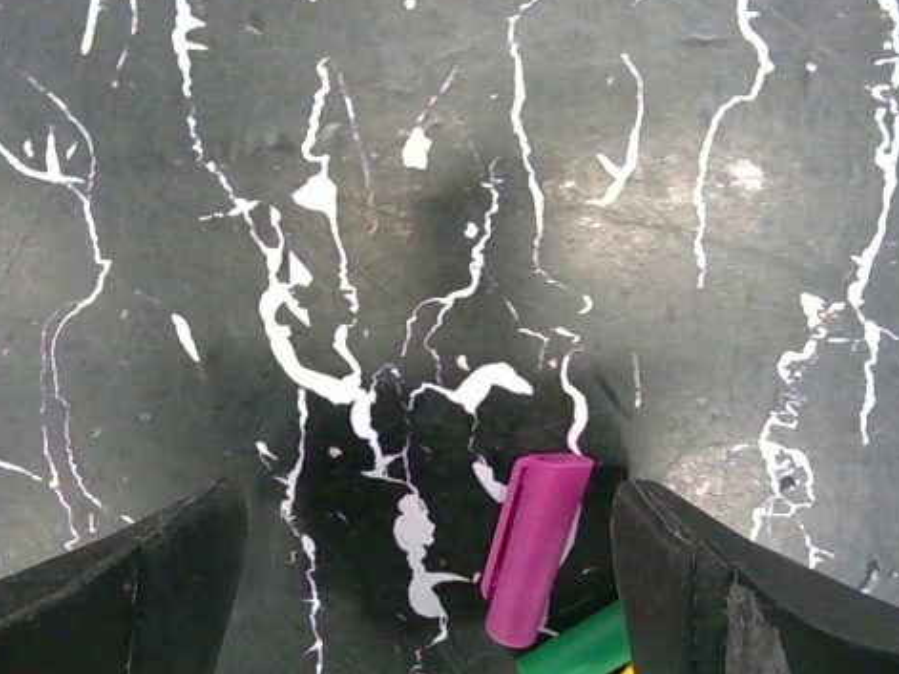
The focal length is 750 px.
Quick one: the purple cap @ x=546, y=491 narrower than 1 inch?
yes
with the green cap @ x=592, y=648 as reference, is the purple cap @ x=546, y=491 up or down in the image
up
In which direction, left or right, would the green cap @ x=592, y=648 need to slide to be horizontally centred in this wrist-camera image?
left
